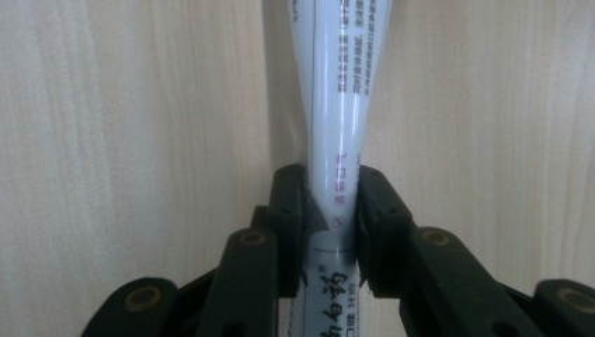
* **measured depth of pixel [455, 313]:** 2 inches
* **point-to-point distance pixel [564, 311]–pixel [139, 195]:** 5 inches
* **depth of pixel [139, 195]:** 4 inches
